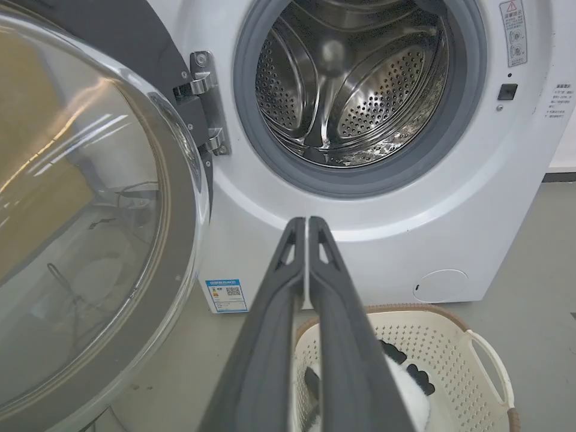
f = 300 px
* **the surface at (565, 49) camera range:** 320 millimetres
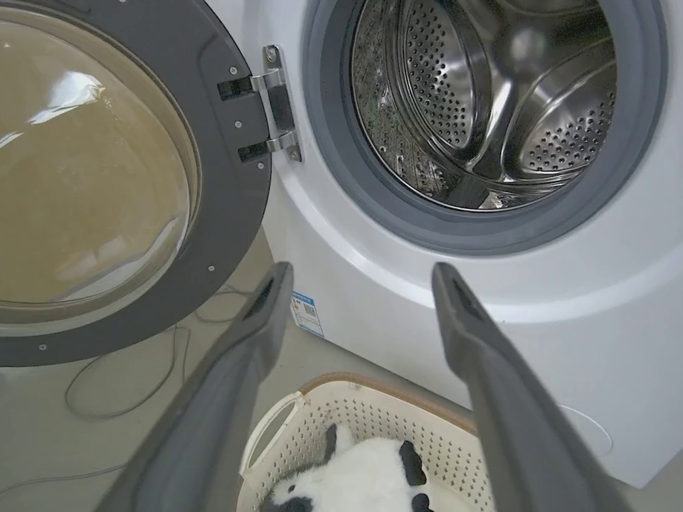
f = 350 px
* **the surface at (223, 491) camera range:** 64 millimetres
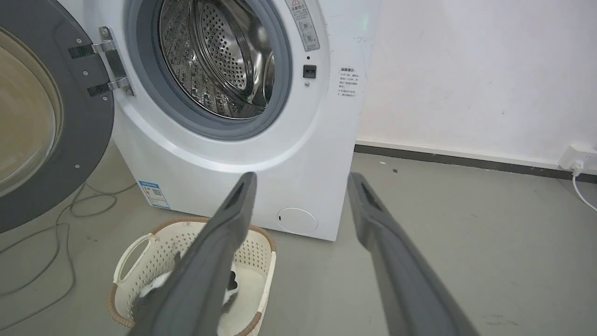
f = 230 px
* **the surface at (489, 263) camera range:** 629 millimetres
